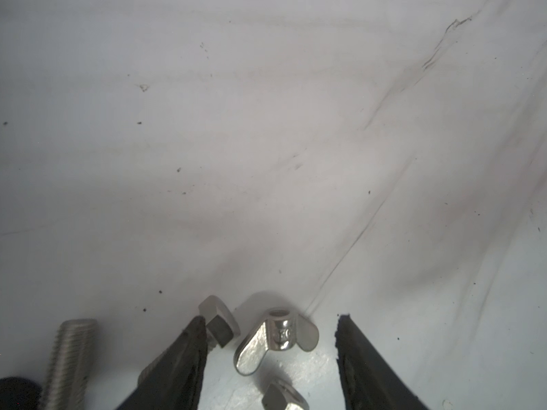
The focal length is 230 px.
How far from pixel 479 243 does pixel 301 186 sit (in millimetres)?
180

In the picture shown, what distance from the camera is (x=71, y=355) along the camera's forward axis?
0.102 metres

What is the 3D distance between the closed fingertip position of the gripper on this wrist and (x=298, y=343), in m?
0.061

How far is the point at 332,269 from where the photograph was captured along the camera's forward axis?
0.531 feet

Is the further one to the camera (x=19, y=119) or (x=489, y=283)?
(x=489, y=283)

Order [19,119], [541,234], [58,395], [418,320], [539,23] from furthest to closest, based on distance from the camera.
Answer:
[539,23]
[541,234]
[418,320]
[19,119]
[58,395]

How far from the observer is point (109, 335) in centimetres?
11.8

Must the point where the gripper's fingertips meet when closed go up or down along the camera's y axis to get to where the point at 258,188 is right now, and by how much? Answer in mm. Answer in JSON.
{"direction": "up", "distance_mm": 59}

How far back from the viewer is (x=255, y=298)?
0.470 ft

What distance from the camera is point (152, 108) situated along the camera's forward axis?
0.140 meters

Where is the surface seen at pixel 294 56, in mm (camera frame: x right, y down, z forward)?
(16, -109, 178)

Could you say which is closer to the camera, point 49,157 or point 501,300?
point 49,157

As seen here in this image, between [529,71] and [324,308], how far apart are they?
0.383 metres

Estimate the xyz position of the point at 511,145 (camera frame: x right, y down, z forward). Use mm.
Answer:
(258, -61, 248)

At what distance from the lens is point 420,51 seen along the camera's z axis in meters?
0.226

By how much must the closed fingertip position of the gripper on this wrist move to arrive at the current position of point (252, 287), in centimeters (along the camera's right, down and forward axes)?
(-1.2, -0.1, 4.8)

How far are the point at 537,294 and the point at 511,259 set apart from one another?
43mm

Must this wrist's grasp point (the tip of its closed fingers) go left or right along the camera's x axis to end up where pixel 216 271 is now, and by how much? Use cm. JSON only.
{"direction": "left", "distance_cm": 3.3}

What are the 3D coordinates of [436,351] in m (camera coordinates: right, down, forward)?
(0.125, 0.105, 0.179)

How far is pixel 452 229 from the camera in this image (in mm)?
203

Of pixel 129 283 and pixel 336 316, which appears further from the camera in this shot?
pixel 336 316

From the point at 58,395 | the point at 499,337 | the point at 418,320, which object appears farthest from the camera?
the point at 499,337

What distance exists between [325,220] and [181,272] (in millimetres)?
99

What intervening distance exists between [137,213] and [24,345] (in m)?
0.072

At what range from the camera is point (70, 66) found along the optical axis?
0.130 metres

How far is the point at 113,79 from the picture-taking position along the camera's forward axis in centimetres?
13.6

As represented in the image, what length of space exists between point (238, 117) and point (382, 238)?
0.448 ft
